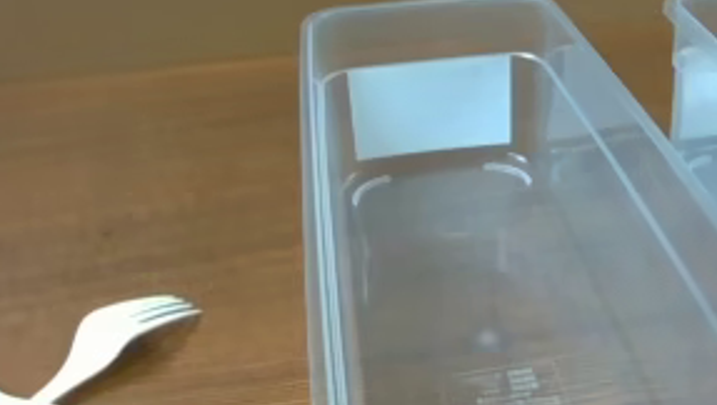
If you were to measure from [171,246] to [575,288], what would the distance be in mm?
205

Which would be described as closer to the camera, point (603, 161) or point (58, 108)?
point (603, 161)

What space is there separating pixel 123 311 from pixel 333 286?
148 millimetres

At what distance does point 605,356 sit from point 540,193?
0.123m

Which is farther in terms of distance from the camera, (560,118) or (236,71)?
(236,71)

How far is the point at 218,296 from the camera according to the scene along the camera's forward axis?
1.288 ft

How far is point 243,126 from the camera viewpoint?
531mm

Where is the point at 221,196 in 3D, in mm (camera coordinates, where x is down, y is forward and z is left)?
(-4, 465, 75)

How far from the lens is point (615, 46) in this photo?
57.7 cm

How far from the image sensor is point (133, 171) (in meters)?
0.496

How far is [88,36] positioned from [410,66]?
0.935 ft

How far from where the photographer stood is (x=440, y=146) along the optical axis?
1.509 feet

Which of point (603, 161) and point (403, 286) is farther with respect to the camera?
point (403, 286)

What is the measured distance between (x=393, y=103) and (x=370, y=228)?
7.1cm

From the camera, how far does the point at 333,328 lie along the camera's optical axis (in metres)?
0.235

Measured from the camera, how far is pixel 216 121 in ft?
1.775

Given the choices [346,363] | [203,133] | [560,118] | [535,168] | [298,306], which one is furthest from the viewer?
[203,133]

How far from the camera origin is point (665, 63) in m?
0.547

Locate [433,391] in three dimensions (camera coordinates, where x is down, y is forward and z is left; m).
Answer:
(0.075, 0.328, -0.031)

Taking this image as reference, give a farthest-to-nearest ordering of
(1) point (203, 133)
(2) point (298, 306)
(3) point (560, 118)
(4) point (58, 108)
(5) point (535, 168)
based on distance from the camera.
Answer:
(4) point (58, 108) → (1) point (203, 133) → (5) point (535, 168) → (3) point (560, 118) → (2) point (298, 306)

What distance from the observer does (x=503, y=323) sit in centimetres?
35.6

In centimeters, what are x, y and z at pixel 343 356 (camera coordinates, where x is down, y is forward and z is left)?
(4.4, 23.8, 0.4)

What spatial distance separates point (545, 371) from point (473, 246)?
8.9 centimetres
